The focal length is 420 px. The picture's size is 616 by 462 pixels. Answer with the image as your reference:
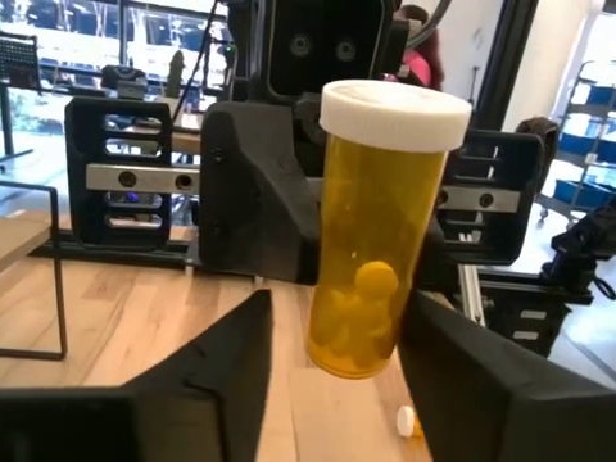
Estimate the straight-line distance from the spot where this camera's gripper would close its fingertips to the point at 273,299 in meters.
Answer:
0.499

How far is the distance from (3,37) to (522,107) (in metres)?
4.321

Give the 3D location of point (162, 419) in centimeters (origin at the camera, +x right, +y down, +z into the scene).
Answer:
(-1.4, 1.8, 4.0)

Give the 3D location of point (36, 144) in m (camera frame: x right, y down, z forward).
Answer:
(-2.341, -0.747, 3.483)

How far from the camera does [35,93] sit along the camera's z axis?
3342 millimetres

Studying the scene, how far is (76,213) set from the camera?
0.149 meters

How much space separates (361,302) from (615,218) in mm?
756

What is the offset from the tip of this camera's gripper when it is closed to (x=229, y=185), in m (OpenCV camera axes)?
(-0.033, -0.035, 0.029)

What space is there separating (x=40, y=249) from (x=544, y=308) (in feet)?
2.735

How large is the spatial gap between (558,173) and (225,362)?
4740 mm

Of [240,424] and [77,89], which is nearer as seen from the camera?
[240,424]

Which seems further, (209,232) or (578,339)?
(578,339)

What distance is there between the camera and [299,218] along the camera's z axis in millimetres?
97

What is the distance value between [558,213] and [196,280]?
14.024ft

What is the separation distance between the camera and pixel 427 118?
0.072 metres

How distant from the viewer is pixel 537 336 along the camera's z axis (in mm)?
750

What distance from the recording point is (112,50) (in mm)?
3354

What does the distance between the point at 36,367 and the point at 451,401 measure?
445 millimetres

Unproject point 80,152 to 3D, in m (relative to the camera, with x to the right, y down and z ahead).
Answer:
(-0.081, -0.028, 0.145)

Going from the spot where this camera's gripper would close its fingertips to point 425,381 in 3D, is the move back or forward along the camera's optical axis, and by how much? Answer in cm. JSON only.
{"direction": "back", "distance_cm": 2.4}

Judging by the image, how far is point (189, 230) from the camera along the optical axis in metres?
0.761

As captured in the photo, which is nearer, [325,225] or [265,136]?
[325,225]

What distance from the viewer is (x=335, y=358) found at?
0.097 metres

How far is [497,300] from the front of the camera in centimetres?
72.8

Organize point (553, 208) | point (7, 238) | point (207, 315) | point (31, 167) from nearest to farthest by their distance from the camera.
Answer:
1. point (7, 238)
2. point (207, 315)
3. point (31, 167)
4. point (553, 208)

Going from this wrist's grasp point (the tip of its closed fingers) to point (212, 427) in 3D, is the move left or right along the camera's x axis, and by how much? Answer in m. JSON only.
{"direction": "left", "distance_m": 0.019}

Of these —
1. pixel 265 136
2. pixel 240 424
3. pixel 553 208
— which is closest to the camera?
pixel 240 424
